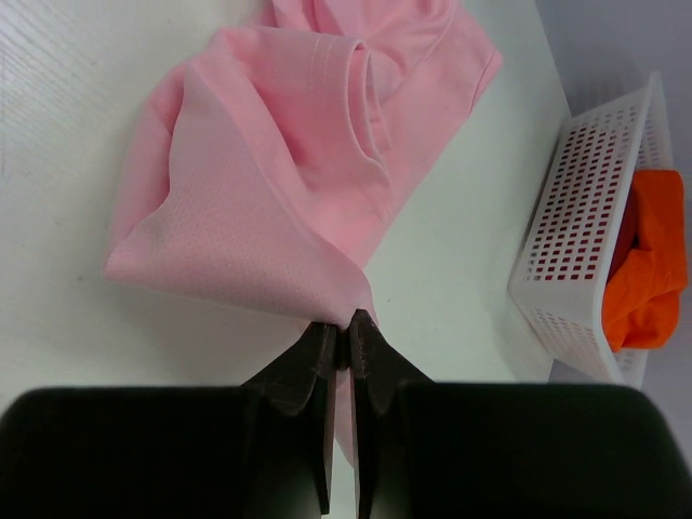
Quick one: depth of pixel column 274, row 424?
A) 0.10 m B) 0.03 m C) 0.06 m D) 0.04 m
D) 0.04 m
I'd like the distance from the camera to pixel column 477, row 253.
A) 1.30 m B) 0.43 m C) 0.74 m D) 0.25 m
B) 0.43 m
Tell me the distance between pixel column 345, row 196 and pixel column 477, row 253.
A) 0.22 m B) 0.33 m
A) 0.22 m
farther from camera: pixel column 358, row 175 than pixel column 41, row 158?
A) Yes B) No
A) Yes
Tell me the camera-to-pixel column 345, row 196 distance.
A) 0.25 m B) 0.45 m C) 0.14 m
A) 0.25 m
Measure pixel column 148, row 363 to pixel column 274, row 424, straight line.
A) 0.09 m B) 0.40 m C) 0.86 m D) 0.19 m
D) 0.19 m
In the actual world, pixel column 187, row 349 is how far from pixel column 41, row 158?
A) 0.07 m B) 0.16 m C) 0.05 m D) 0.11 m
D) 0.11 m
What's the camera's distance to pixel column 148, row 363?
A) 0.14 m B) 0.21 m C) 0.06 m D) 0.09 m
B) 0.21 m
